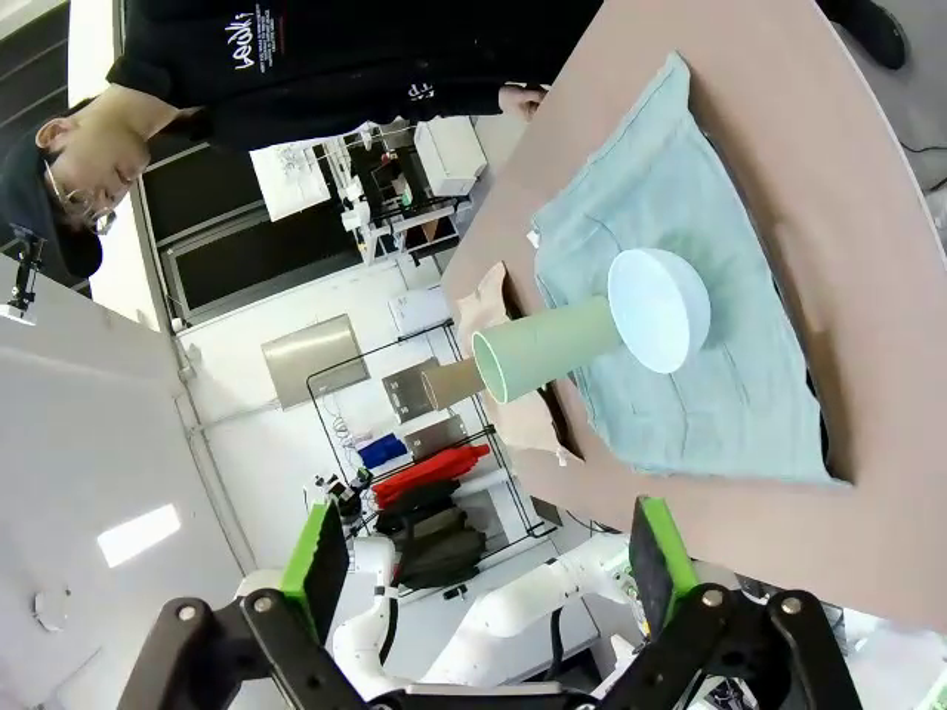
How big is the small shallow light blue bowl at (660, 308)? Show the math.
Actual span ~ 10.4 cm
Opposite edges: (646, 249), (676, 370)
Span in the image = sqrt((676 - 646)**2 + (370 - 249)**2) = 125 px
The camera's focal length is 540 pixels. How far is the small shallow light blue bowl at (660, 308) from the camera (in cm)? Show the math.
Distance = focal length * actual span / span in the image = 540 * 10.4 / 125 = 44.9 cm
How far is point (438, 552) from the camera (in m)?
4.11
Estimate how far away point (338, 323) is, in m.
4.54
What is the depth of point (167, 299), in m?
4.35
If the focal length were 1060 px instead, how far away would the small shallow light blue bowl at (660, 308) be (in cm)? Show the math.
Distance = focal length * actual span / span in the image = 1060 * 10.4 / 125 = 88.2 cm
